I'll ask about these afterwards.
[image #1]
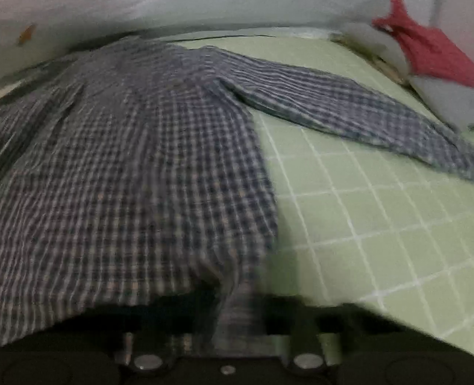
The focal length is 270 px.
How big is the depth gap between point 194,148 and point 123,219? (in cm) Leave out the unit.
5.1
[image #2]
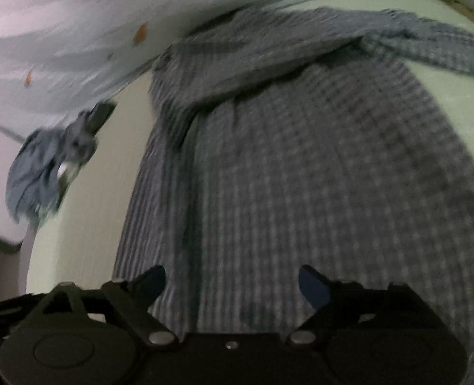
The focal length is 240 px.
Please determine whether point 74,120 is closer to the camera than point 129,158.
no
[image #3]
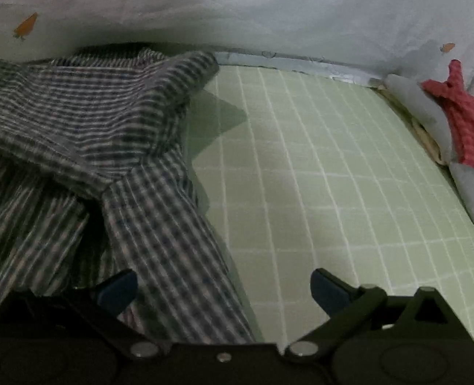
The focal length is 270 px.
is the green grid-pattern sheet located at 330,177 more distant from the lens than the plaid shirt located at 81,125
yes
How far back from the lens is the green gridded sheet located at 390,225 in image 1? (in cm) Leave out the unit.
19.6
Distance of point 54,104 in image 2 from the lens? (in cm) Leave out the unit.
62.9
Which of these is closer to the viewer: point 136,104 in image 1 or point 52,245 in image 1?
point 52,245 in image 1
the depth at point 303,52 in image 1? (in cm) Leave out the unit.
43.8
